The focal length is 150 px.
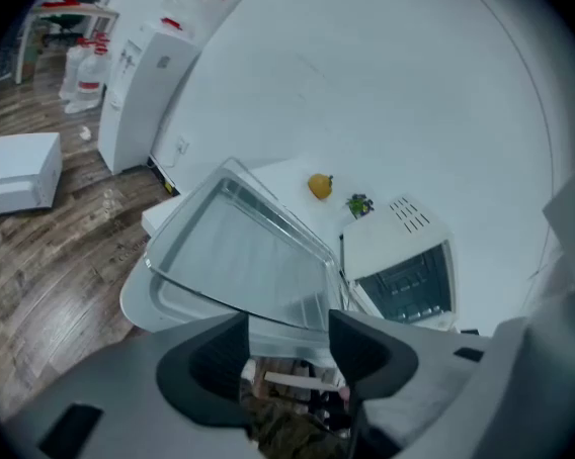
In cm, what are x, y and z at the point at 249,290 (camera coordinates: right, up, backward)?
(-4.6, -7.4, -17.3)

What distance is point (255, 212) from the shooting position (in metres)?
0.24

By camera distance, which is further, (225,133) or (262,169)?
(225,133)

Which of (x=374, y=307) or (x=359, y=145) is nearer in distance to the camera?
(x=374, y=307)

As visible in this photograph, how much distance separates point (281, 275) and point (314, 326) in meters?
0.10

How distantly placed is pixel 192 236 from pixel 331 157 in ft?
1.90

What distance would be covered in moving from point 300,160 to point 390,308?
2.274 ft

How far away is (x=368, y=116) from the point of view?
1.488 ft

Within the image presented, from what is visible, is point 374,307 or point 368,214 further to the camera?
point 368,214

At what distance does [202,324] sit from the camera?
0.06 m

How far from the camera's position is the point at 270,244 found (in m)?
0.24

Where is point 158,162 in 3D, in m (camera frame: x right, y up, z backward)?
(-0.849, 0.455, -0.798)

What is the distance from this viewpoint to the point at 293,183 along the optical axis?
45.2 cm

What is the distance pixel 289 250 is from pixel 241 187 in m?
0.13

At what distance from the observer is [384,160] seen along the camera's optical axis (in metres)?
0.51

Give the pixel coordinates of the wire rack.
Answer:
(241,250)

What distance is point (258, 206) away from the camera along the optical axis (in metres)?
0.24

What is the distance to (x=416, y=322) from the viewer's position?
1.175ft
